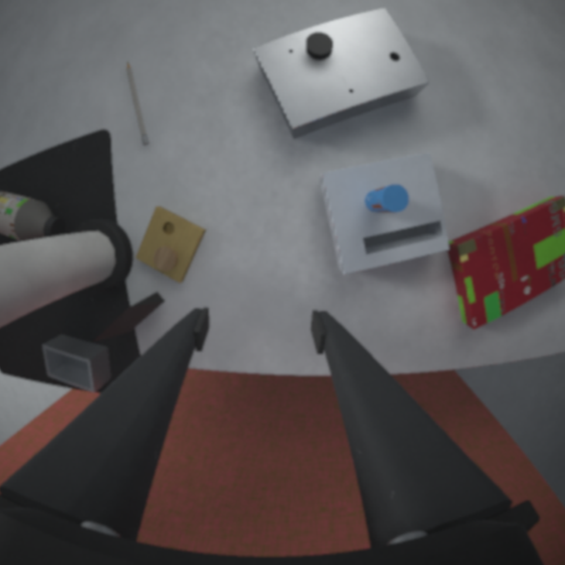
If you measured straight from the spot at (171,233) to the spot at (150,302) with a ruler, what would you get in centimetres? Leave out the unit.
8.2

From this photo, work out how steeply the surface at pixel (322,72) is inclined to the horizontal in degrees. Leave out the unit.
0

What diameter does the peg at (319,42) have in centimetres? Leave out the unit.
2.7

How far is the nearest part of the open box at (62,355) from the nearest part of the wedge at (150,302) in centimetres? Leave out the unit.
4.9

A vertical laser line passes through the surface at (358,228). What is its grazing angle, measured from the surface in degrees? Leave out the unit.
90

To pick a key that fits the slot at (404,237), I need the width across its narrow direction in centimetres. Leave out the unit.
1.6

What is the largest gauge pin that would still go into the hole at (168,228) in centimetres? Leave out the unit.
1.5

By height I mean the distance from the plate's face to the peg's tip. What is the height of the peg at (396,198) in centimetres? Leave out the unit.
6.6

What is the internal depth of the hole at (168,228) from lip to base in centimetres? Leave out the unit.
1.0

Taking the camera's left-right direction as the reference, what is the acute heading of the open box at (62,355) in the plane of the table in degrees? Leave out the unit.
5

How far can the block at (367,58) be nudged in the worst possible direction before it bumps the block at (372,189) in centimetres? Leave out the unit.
4.9

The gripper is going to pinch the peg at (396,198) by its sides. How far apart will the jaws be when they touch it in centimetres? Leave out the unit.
2.1

